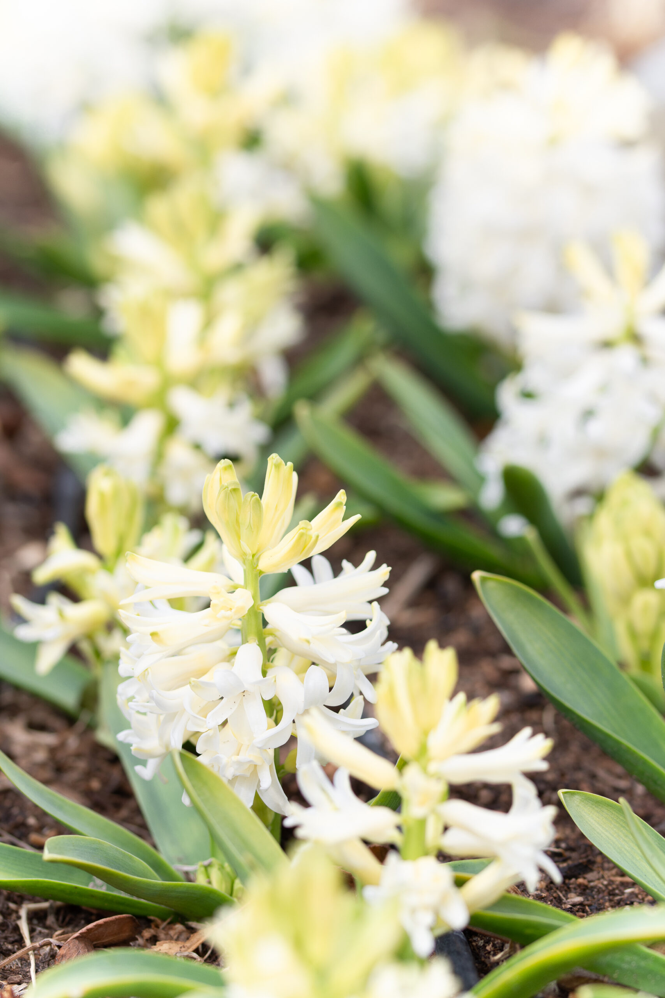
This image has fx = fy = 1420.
The camera's distance to the hyacinth bloom cluster at pixel (x=250, y=640) comes out to 39.3 cm.
Between the unopened hyacinth bud at pixel (x=415, y=696) and the broad green leaf at pixel (x=397, y=492), the one that lies farther from the camera is the broad green leaf.
The pale green bud at pixel (x=224, y=505) is at a depth of 38.1 cm.
The camera is separated from pixel (x=316, y=163) by 85.5 cm.
The depth at pixel (x=417, y=148) is 84.1 cm.
In camera coordinates, pixel (x=194, y=225) has a depth of 66.5 cm.
Pixel (x=334, y=705) appears at a camera distance of 39.3 cm.
The vector from the pale green bud at pixel (x=224, y=505) to the broad green leaf at pixel (x=397, y=492) has a length of 22.6 cm.
